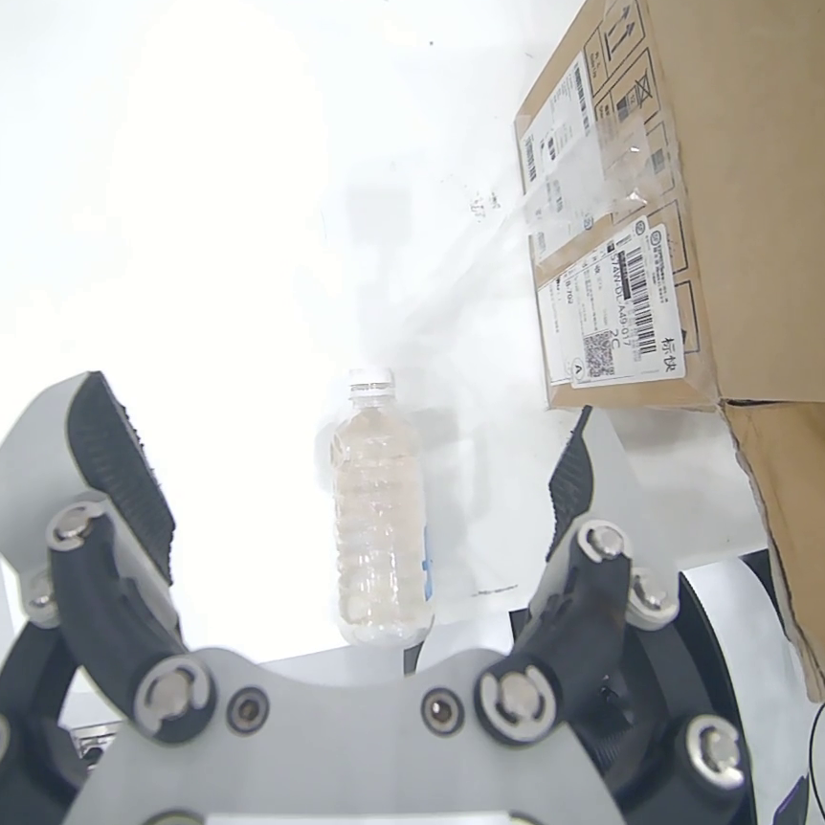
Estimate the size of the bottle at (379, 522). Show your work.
Actual span ≈ 17.3 cm
Opposite edges: (367, 369), (389, 646)
Apparent span = sqrt((389 - 367)^2 + (646 - 369)^2) = 278 px
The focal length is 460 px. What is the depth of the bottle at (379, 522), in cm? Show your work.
Depth = focal length * actual span / apparent span = 460 * 17.3 / 278 = 28.6 cm
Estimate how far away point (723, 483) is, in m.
0.361
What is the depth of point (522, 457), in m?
0.353
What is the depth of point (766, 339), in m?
0.155
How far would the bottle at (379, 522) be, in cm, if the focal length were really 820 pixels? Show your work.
Depth = focal length * actual span / apparent span = 820 * 17.3 / 278 = 51.0 cm
